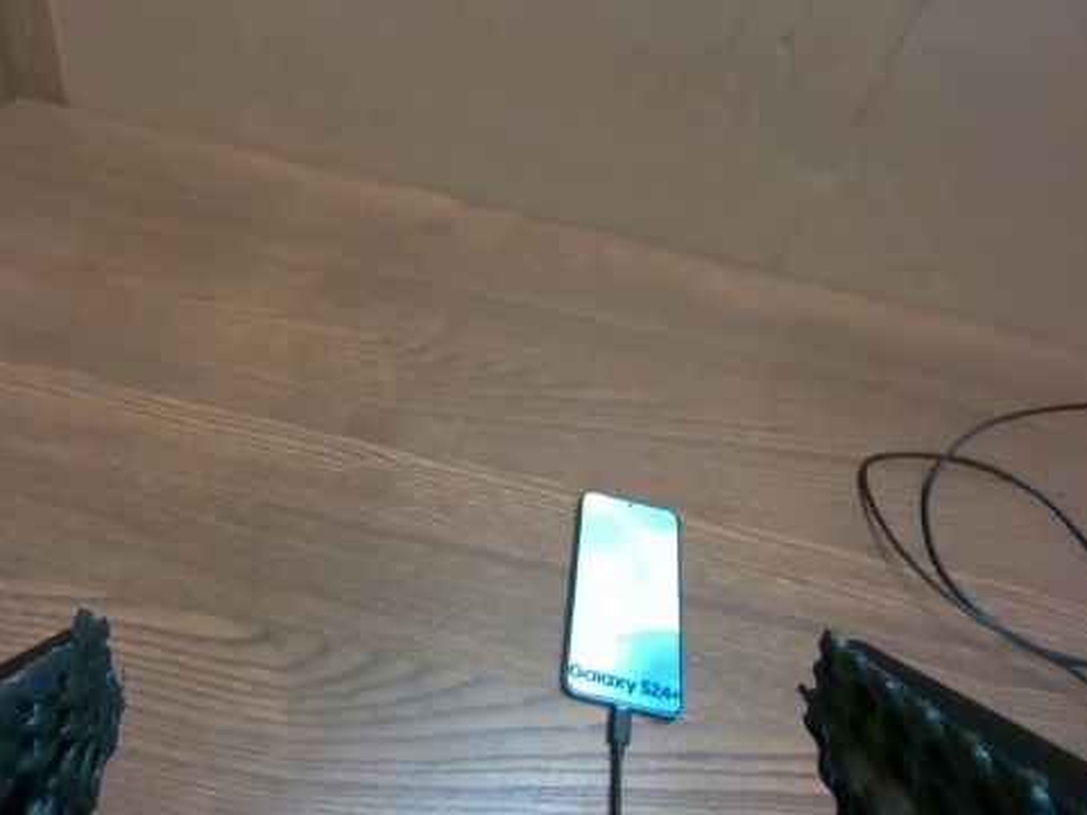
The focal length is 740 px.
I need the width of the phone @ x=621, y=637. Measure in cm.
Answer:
7.8 cm.
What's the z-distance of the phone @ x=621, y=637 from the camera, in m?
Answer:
0.474 m.
